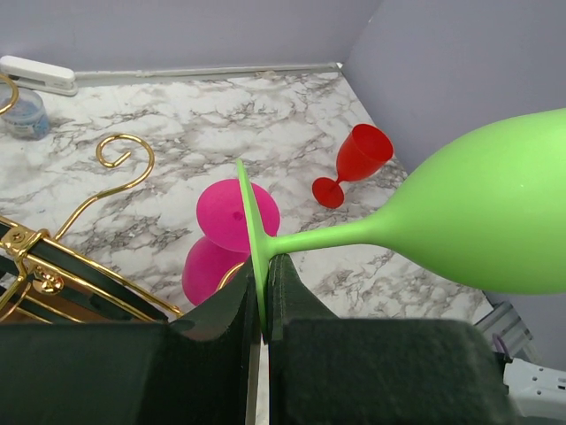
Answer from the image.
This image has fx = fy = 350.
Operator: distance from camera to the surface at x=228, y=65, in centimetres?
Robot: ~79.1cm
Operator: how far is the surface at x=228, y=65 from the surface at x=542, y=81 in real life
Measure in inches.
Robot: ~24.7in
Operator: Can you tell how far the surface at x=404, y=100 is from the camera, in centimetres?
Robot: ~85.4cm
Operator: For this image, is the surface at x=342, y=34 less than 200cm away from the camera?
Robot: yes
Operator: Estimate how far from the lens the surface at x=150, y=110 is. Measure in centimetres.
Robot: ~65.2cm
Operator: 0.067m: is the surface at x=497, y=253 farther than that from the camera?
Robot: yes
